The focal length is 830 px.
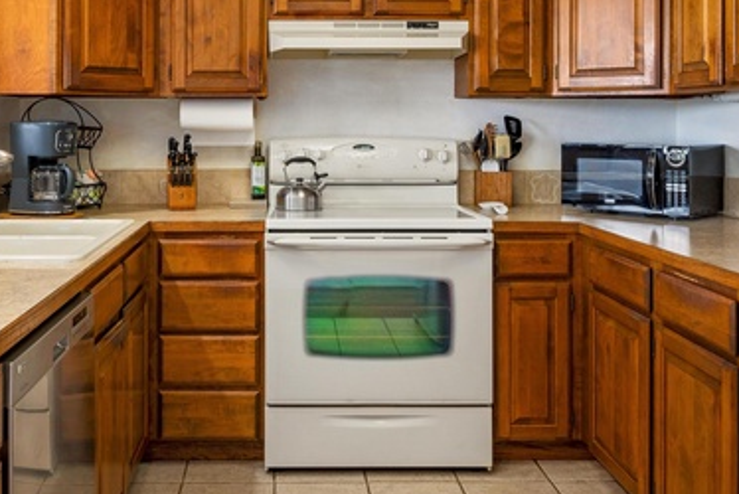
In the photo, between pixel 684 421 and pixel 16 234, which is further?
pixel 16 234

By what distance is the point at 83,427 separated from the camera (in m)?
2.05

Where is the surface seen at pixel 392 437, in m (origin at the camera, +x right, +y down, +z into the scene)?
(0.08, 0.65, 3.08)

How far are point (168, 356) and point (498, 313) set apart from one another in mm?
1198

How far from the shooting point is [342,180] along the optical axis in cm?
348

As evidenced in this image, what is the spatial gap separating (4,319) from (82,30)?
5.63 ft

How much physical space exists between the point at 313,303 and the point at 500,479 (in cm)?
89

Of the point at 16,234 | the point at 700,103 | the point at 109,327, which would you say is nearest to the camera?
the point at 109,327

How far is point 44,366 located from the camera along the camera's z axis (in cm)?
171

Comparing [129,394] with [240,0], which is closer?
[129,394]

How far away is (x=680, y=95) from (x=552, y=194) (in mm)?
703

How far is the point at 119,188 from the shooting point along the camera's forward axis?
3554mm

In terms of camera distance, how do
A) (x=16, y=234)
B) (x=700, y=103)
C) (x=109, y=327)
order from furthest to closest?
1. (x=700, y=103)
2. (x=16, y=234)
3. (x=109, y=327)

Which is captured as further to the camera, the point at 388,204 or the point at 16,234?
the point at 388,204

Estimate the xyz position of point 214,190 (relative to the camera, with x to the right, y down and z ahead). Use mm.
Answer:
(-675, -256, 3600)

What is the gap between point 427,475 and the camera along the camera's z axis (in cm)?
310

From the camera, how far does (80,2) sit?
2921mm

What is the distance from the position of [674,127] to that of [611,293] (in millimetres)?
1178

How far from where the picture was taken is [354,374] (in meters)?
3.06

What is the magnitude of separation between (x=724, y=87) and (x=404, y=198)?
4.41 ft

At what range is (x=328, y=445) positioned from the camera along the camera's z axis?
3087 millimetres

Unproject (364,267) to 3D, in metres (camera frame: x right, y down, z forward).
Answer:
(-0.02, 0.06, 3.00)

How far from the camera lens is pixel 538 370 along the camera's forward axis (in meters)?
3.12
